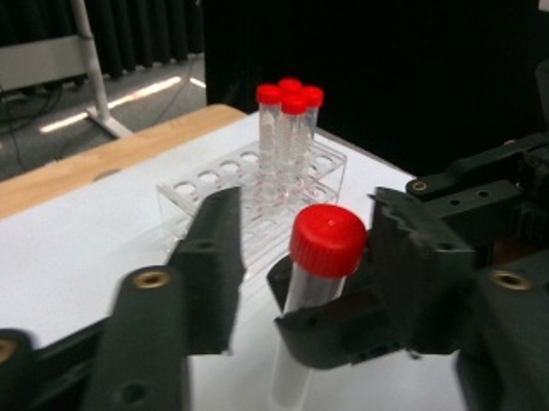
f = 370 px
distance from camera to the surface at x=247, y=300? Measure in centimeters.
30.2 cm
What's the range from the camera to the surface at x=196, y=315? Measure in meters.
0.080 m
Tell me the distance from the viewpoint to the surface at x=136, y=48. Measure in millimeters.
2237 mm
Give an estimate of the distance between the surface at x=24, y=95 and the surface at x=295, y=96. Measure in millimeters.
2127 mm
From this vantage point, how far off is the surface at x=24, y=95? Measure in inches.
75.4 in
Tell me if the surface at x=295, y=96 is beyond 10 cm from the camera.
yes
